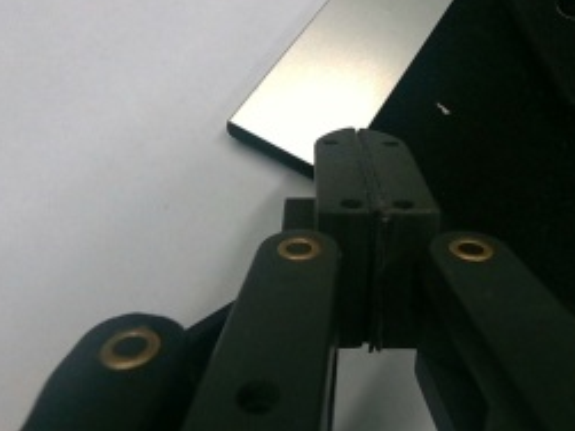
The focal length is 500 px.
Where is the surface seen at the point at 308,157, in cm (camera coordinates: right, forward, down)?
(0.5, 10.6, -1.3)

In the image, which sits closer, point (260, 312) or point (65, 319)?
point (260, 312)

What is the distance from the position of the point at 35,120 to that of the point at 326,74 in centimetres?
7.3

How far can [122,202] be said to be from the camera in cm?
11.5

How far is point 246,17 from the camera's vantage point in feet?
0.450

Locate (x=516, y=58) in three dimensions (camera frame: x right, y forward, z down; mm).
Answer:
(54, 111, -37)

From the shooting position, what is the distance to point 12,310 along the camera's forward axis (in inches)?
4.19

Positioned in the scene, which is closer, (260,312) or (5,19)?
(260,312)

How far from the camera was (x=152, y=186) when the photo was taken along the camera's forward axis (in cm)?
11.7

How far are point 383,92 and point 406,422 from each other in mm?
68

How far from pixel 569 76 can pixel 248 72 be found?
77 millimetres

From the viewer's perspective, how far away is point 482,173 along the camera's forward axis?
0.328ft

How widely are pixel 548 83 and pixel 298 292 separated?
8.2 centimetres

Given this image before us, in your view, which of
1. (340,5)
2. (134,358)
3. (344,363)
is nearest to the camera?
(134,358)

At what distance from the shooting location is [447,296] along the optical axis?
0.066 m

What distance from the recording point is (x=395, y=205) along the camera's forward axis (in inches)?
3.07

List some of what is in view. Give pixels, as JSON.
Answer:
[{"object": "mirror", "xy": [356, 46]}]

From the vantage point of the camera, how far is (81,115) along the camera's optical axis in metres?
0.126
